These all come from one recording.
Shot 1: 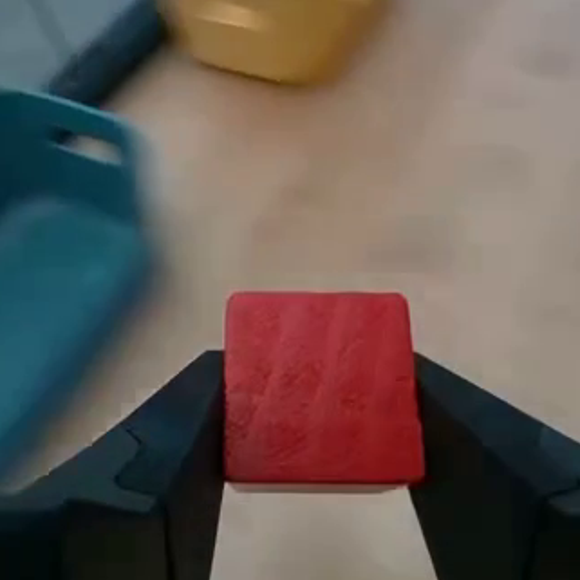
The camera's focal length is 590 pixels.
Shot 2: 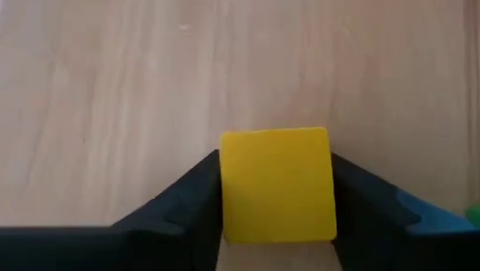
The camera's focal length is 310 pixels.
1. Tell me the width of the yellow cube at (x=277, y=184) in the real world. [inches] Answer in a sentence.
The real width of the yellow cube at (x=277, y=184) is roughly 1.2 inches.
